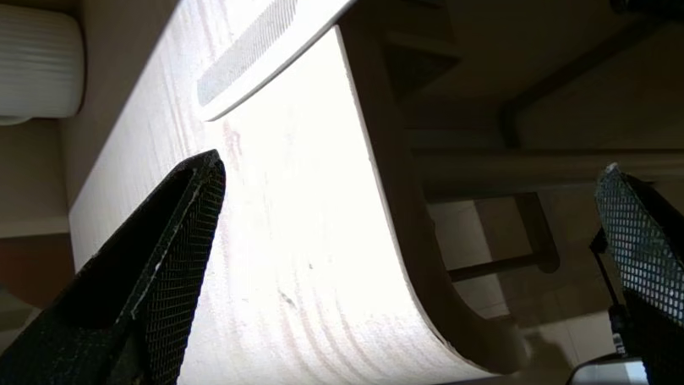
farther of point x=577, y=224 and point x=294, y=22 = Point x=577, y=224.
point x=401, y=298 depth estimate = 16.7 centimetres.
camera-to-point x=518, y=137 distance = 103.7 centimetres.
